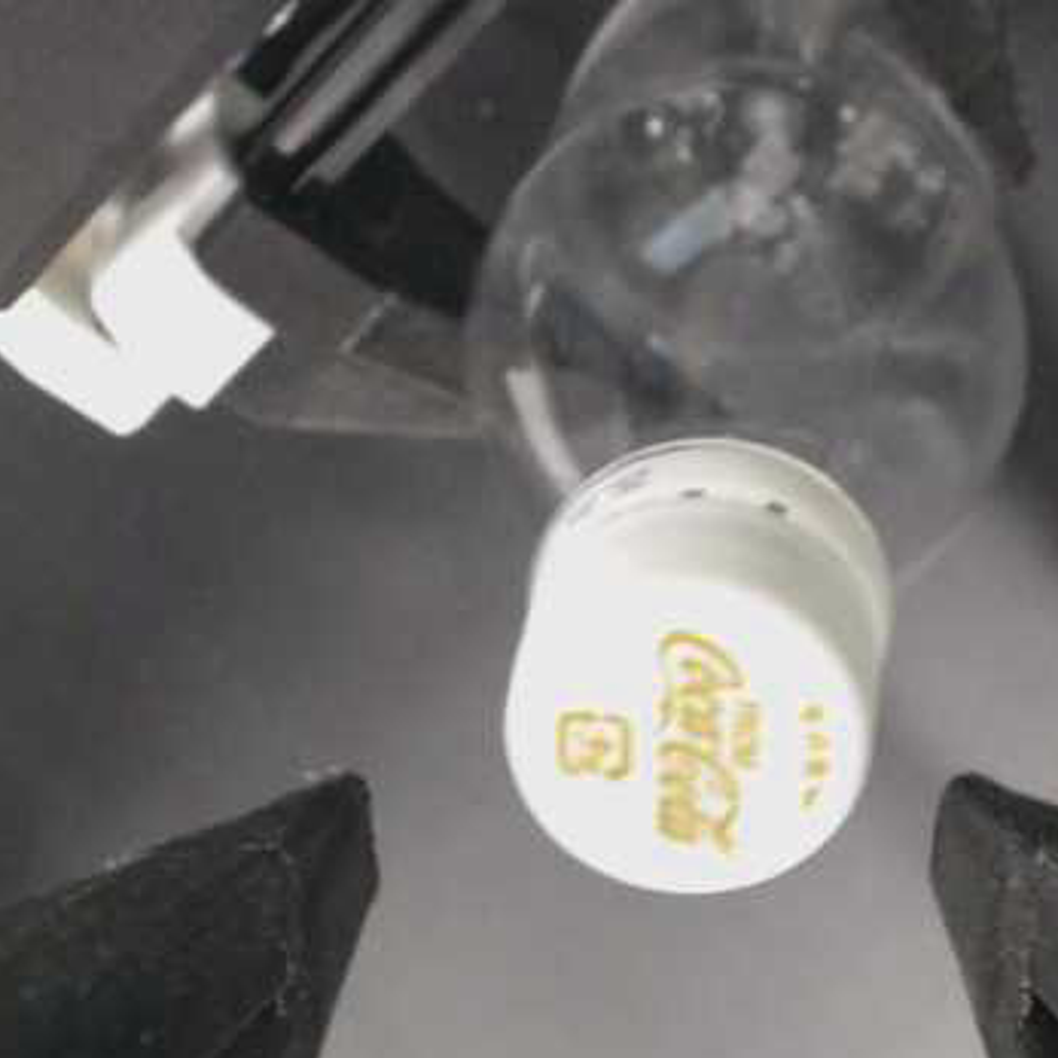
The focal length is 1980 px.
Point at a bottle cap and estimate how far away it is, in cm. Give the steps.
Pixel: (690, 718)
Edges: (662, 892), (737, 444)
Size in the image = √((737 - 662)² + (892 - 444)²) = 454 px
Actual size ≈ 3.9 cm
Distance = focal length × actual size / size in the image = 1980 × 3.9 / 454 = 17.0 cm
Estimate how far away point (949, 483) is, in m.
0.221
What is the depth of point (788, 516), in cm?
16.5
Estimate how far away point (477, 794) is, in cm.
41.1
